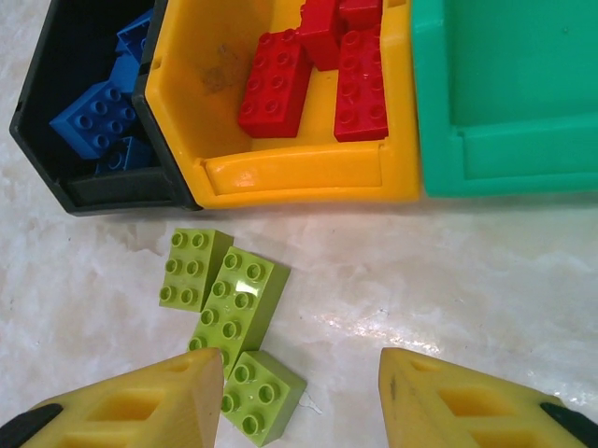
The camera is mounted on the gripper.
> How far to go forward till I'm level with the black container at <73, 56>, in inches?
8.4 in from the fingertips.
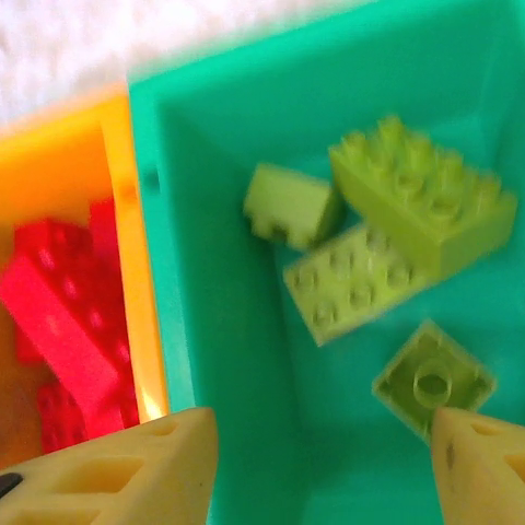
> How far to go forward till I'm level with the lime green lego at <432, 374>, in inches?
2.1 in from the fingertips.
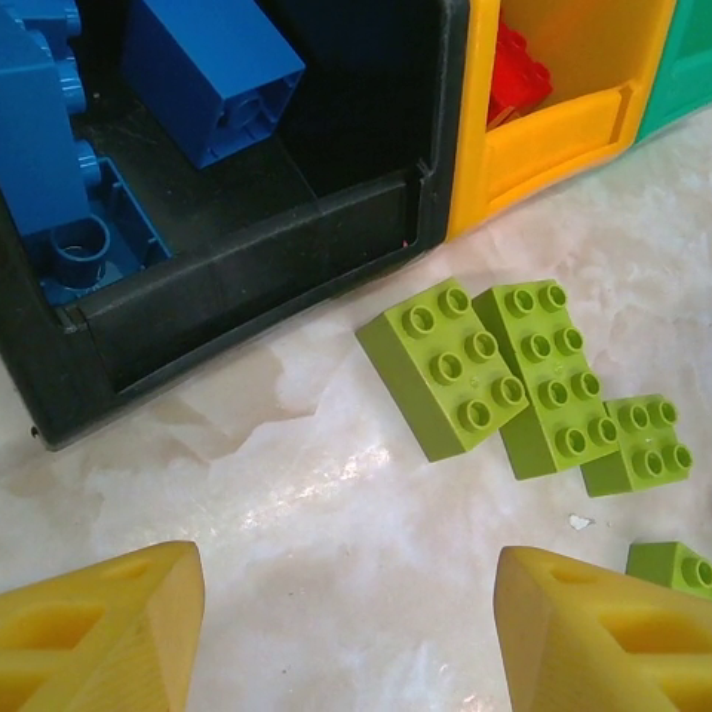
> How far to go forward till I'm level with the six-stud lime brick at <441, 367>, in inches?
3.3 in from the fingertips.
